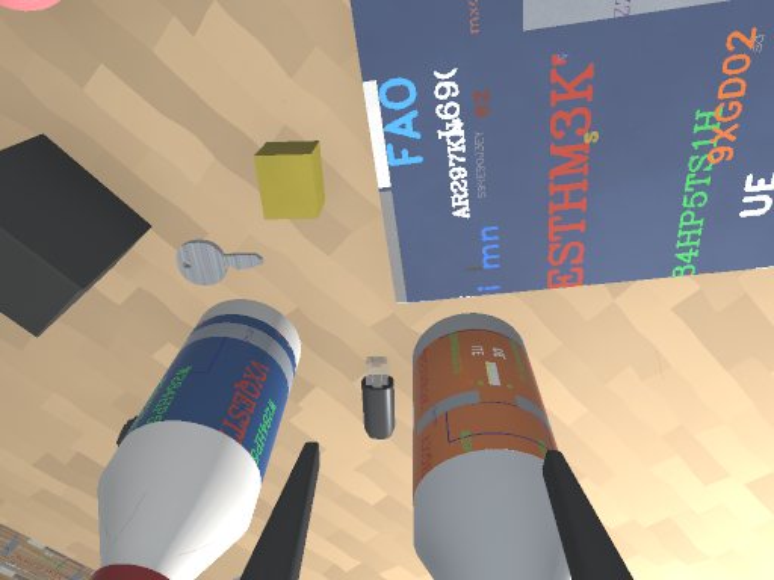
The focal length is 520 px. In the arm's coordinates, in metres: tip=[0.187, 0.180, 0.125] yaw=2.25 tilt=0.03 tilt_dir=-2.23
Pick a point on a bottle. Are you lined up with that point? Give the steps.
Bottle: pixel (481, 456)
Going straight down, the gripper lands at: (422, 252)
Error right in the picture ≈ 0.022 m
Error up in the picture ≈ -0.041 m
Picture right, in the arm's axes = (cos(yaw), sin(yaw)) = (cos(2.25), sin(2.25)) = (-0.628, 0.778)
Picture up, in the arm's axes = (-sin(yaw), cos(yaw)) = (-0.778, -0.628)
Move = error right · picture right + error up · picture up = 0.022 · (-0.628, 0.778) + (-0.041) · (-0.778, -0.628) = (0.018, 0.043) m
Goal = tip + move = (0.187, 0.180) + (0.018, 0.043) = (0.205, 0.223) m
Distance to move = √(0.018² + 0.043²) = 0.047 m
Lined up (within 0.02 m)? 0.047 ≥ 0.02, so no
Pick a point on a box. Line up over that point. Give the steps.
Box: pixel (55, 231)
Going straight down, the gripper lands at: (422, 252)
Error right in the picture ≈ -0.149 m
Error up in the picture ≈ 0.023 m
Picture right, in the arm's axes = (cos(yaw), sin(yaw)) = (cos(2.25), sin(2.25)) = (-0.628, 0.778)
Picture up, in the arm's axes = (-sin(yaw), cos(yaw)) = (-0.778, -0.628)
Move = error right · picture right + error up · picture up = -0.149 · (-0.628, 0.778) + 0.023 · (-0.778, -0.628) = (0.076, -0.130) m
Goal = tip + move = (0.187, 0.180) + (0.076, -0.130) = (0.263, 0.050) m
Distance to move = √(0.076² + (-0.130)²) = 0.151 m
Already lined up (within 0.02 m)? 0.151 ≥ 0.02, so no
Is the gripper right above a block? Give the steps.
Block: pixel (291, 180)
Going straight down, the gripper lands at: (422, 252)
Error right in the picture ≈ -0.058 m
Error up in the picture ≈ 0.038 m
Picture right, in the arm's axes = (cos(yaw), sin(yaw)) = (cos(2.25), sin(2.25)) = (-0.628, 0.778)
Picture up, in the arm's axes = (-sin(yaw), cos(yaw)) = (-0.778, -0.628)
Move = error right · picture right + error up · picture up = -0.058 · (-0.628, 0.778) + 0.038 · (-0.778, -0.628) = (0.007, -0.069) m
Goal = tip + move = (0.187, 0.180) + (0.007, -0.069) = (0.194, 0.111) m
Distance to move = √(0.007² + (-0.069)²) = 0.069 m
Lined up (within 0.02 m)? 0.069 ≥ 0.02, so no
